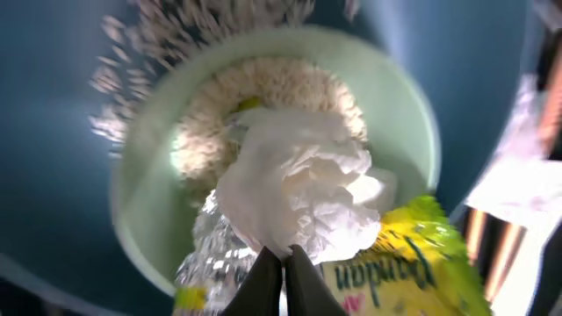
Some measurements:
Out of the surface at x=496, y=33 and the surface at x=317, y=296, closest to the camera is the surface at x=317, y=296.
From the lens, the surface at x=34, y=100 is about ten centimetres away.
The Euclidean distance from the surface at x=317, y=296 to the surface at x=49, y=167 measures eleven centimetres.
